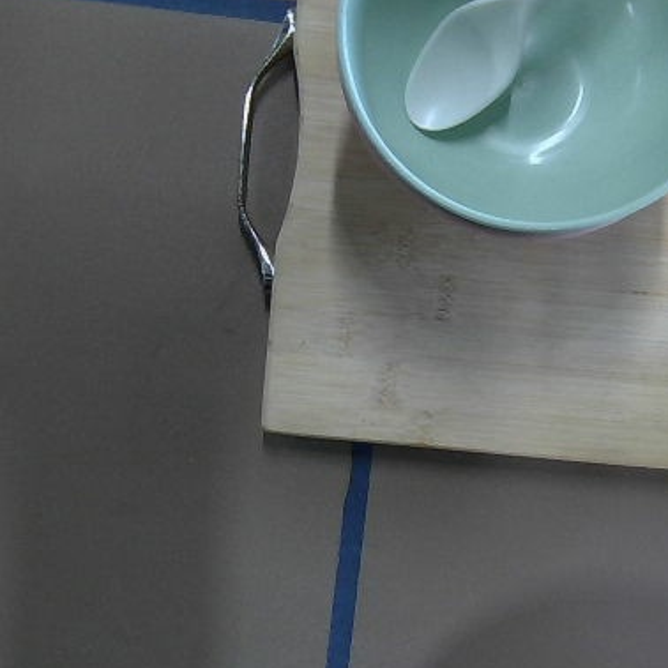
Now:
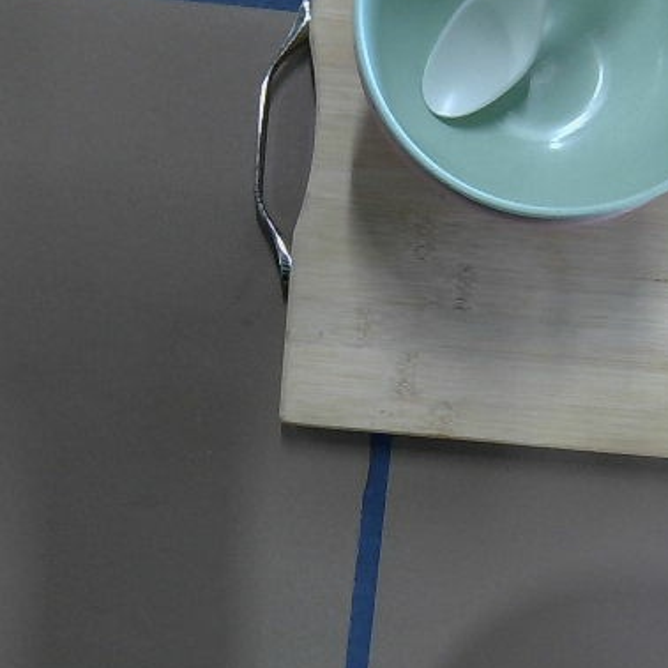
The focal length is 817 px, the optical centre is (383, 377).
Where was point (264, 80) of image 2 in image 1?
[248, 90]
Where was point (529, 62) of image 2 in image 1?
[510, 77]
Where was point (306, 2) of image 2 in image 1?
[291, 14]
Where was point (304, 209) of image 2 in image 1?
[287, 219]
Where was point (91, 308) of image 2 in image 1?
[72, 315]
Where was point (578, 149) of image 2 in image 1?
[558, 163]
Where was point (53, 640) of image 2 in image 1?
[32, 648]
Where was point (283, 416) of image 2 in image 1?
[265, 424]
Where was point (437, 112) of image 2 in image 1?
[419, 125]
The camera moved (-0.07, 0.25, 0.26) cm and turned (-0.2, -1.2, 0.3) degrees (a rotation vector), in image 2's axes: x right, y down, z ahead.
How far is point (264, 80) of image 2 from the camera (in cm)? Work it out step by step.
Match in image 1: (248, 90)
Lens distortion: small
Corrected for the turn = (248, 90) rotated by (0.2, 1.2, -0.3) degrees = (264, 88)
Disparity in y = 88 - 80 = 8 px, too small to triangulate
Estimated depth ≈ 34.1 cm
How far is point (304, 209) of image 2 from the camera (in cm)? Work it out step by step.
Match in image 1: (287, 219)
Lens distortion: small
Corrected for the turn = (287, 219) rotated by (0.2, 1.2, -0.3) degrees = (303, 217)
Disparity in y = 217 - 209 = 8 px, too small to triangulate
Estimated depth ≈ 33.5 cm
